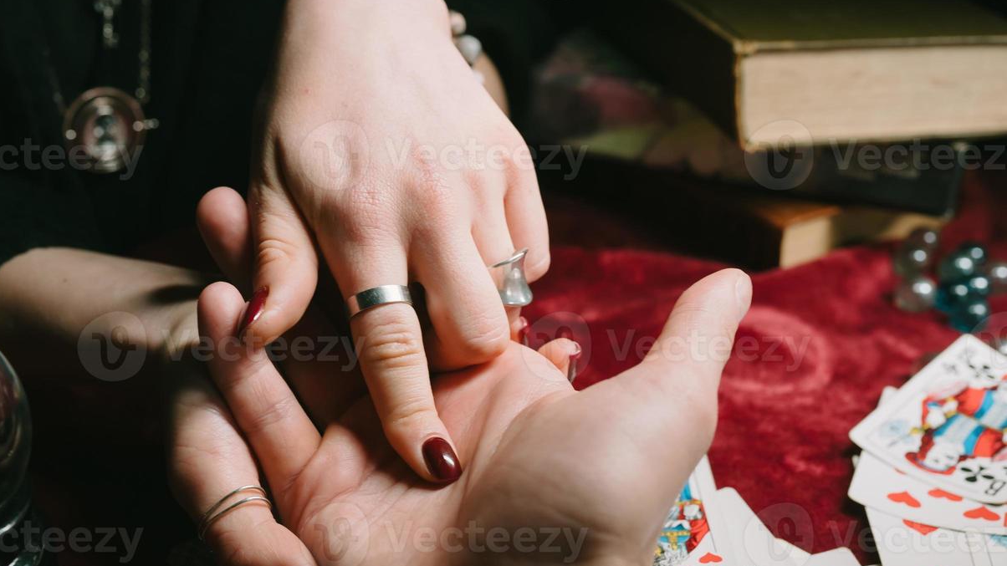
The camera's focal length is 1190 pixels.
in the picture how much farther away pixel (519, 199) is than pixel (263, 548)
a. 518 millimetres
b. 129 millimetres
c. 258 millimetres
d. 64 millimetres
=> d
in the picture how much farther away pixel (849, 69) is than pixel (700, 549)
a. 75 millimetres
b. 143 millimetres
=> b
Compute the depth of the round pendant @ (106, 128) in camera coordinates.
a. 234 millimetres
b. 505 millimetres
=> b
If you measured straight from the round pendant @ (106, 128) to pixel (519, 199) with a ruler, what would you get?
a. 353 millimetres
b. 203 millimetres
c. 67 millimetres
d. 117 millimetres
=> b
